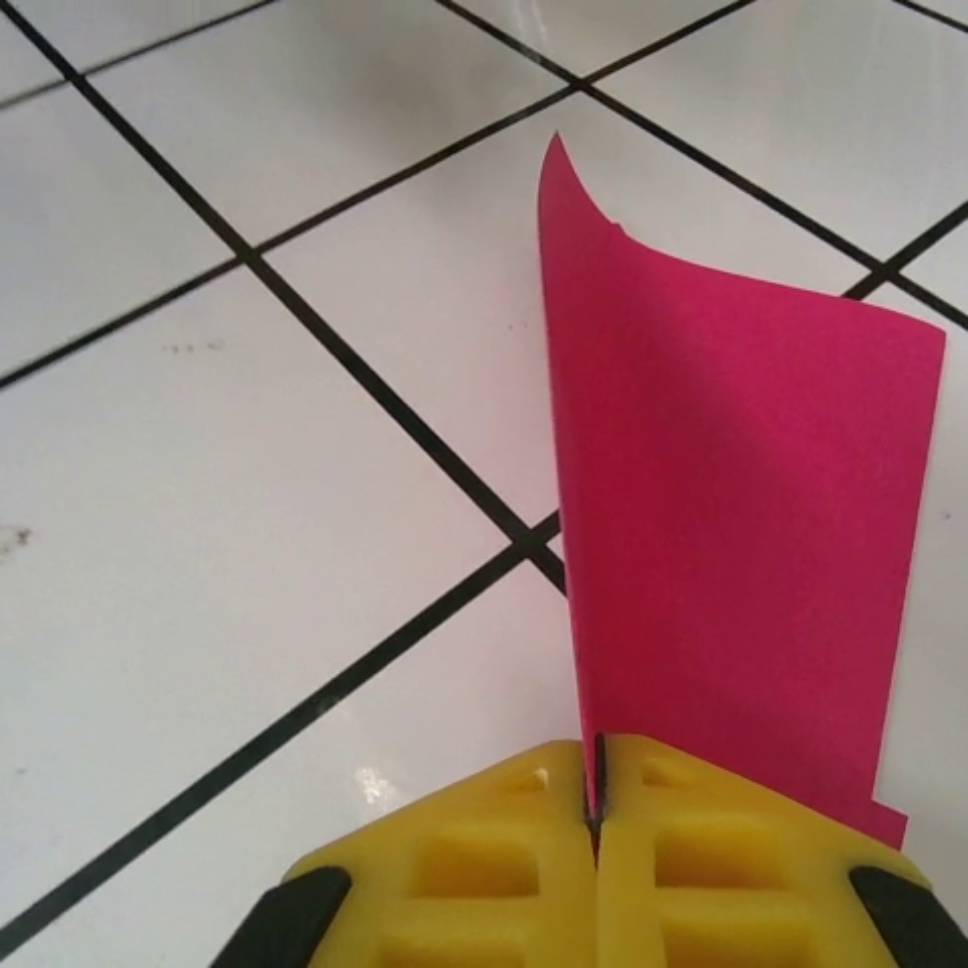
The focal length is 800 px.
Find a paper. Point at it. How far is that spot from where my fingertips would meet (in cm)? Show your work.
Where the fingertips would meet: pixel (597, 786), depth ≈ 9.3 cm
Paper: pixel (745, 418), depth ≈ 14.7 cm
Ahead = object depth - fingertip depth = 14.7 - 9.3 = 5.4 cm
Right of the fingertips ≈ 2.8 cm
Down from the fingertips ≈ -4.8 cm
Straight-line distance = √(ahead² + right² + down²) = √(5.4² + 2.8² + (-4.8)²) = 7.7 cm
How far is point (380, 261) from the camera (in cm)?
17.7
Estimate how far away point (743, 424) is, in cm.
14.7
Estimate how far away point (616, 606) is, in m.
0.127
